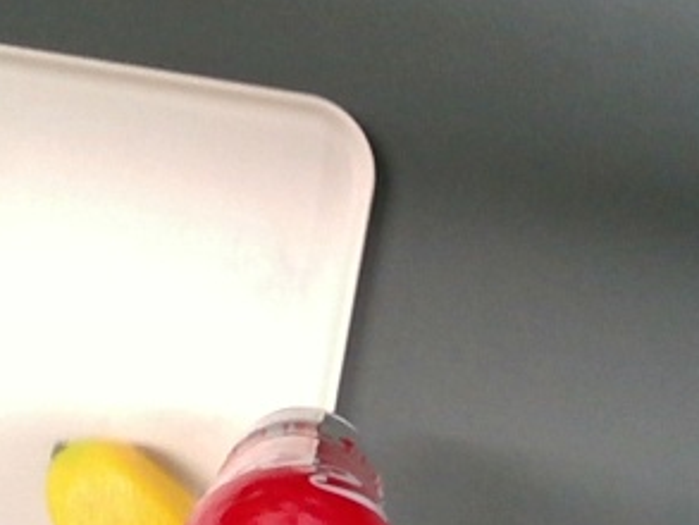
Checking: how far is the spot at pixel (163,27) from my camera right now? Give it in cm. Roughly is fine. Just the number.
41
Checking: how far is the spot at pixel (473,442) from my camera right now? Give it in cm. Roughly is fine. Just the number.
40
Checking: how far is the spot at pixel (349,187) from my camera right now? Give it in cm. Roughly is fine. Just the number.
41
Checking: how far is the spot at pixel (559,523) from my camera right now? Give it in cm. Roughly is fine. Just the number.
40
